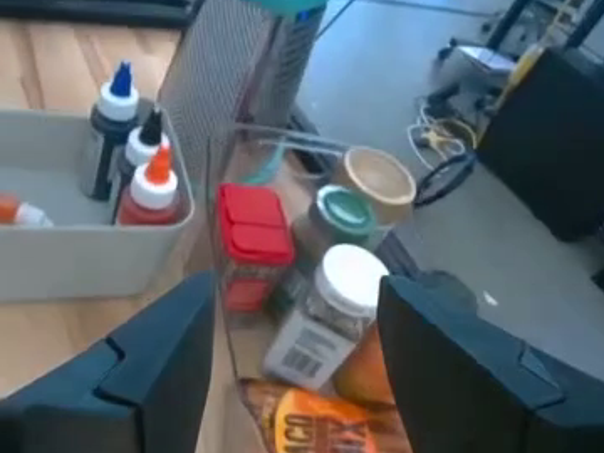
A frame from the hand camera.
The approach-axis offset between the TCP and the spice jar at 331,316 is 17.9 centimeters.
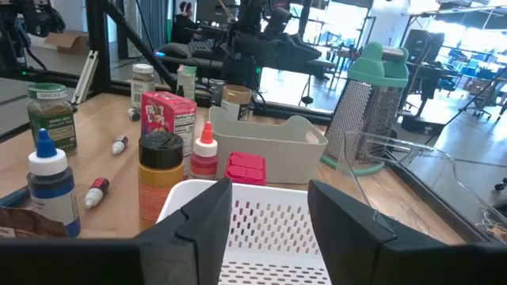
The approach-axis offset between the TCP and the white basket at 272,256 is 13.0 centimeters.
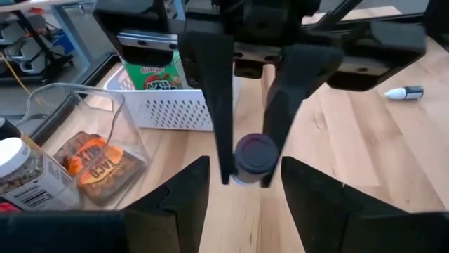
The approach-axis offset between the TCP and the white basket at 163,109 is 22.6 centimeters.
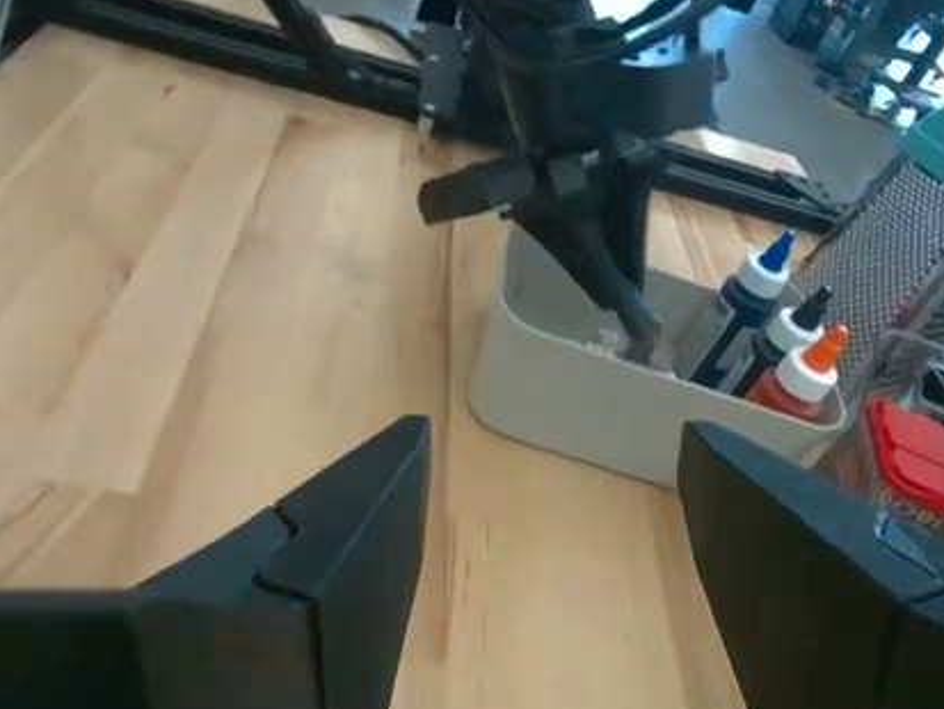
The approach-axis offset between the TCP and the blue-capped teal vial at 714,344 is 33.8 centimeters.
